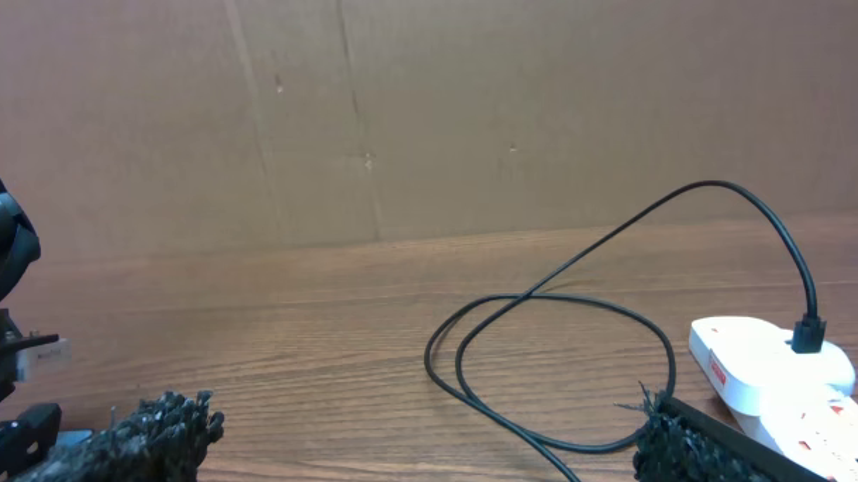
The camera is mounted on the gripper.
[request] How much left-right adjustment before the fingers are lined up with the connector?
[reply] Maybe 238 mm to the right.
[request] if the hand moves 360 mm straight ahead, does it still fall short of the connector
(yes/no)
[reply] no
